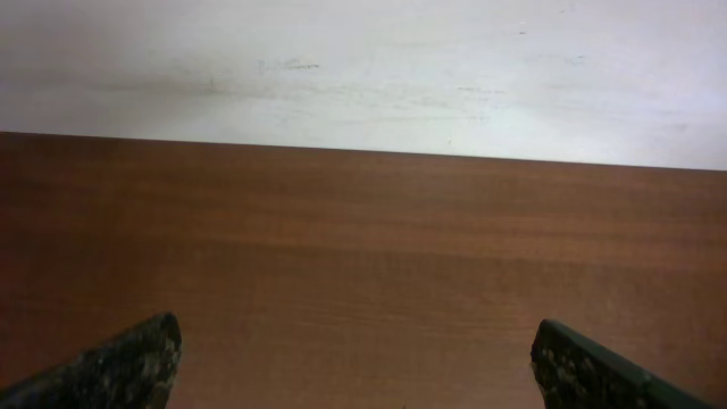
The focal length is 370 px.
Which of the spot at (232, 200) or the spot at (212, 92) is the shorter distance from the camera? -> The spot at (212, 92).
In this picture, how far from the camera is the spot at (304, 293)? Roughly is fine. -> 47 centimeters.
Depth estimate for the spot at (467, 150), please. Roughly is fine. -> 53 centimeters.
What's the camera depth reading for the spot at (541, 350)? Roughly is fine. -> 9 centimeters.
Work out how far the spot at (467, 150) is from the spot at (541, 350). Roughly is fine. -> 46 centimeters.
Give the 3D distance separating the spot at (304, 293) and the spot at (649, 365). Roughly is fine. -> 43 centimeters.
From this vantage point, how far off is the spot at (688, 249)? Roughly is fine. -> 49 centimeters.
Would you say the spot at (649, 365) lies more than 35 centimeters from where the camera is? -> Yes.
